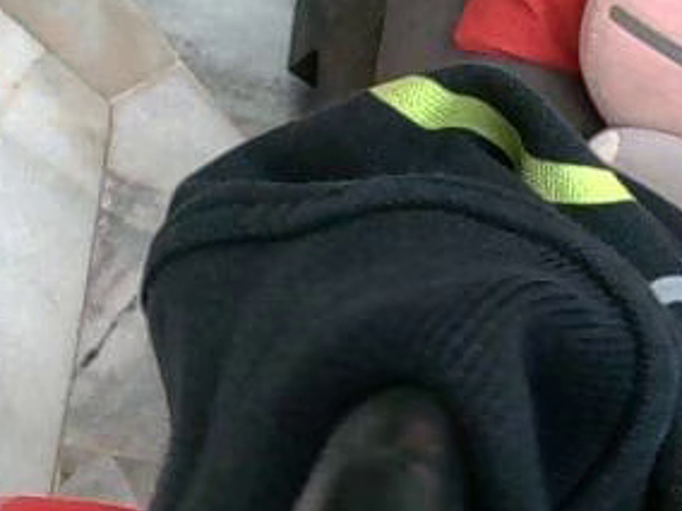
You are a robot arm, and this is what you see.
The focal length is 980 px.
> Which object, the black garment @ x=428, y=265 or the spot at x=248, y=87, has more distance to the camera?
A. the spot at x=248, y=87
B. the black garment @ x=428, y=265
A
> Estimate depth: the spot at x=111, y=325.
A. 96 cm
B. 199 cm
A
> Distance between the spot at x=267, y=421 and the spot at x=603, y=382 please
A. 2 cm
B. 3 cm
B
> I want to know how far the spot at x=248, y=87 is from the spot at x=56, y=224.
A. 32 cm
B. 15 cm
A
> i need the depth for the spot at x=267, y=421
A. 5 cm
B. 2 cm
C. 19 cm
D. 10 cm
D
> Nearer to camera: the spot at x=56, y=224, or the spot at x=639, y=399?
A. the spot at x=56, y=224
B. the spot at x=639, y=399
B
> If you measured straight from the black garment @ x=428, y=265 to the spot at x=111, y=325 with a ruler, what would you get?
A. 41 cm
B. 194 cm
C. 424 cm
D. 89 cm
D
